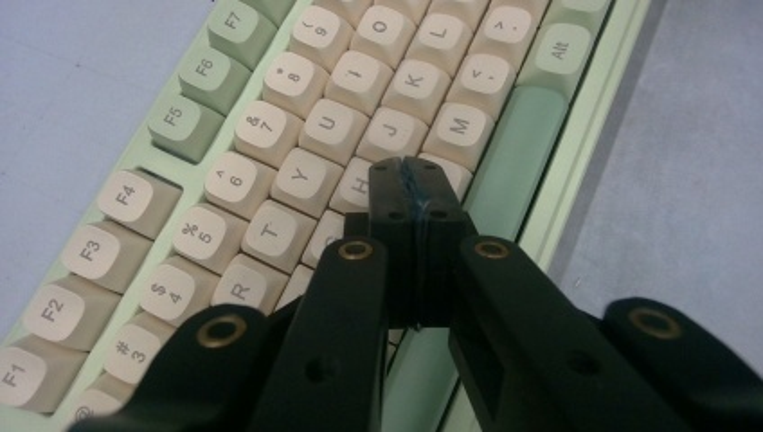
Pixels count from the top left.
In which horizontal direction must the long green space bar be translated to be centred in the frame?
left
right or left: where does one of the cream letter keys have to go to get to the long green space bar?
right
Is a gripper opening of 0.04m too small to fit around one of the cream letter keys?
no
